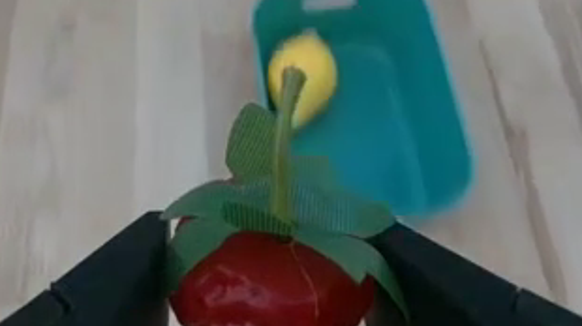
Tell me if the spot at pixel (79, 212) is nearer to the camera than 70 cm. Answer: yes
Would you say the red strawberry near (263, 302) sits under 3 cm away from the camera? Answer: no
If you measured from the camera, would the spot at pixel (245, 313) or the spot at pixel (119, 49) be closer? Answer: the spot at pixel (245, 313)
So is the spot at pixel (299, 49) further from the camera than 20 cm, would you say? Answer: yes
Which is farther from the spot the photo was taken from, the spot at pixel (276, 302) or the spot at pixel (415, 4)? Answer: the spot at pixel (415, 4)
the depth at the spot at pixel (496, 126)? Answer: about 39.6 cm
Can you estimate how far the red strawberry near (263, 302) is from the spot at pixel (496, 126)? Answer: about 34.3 cm
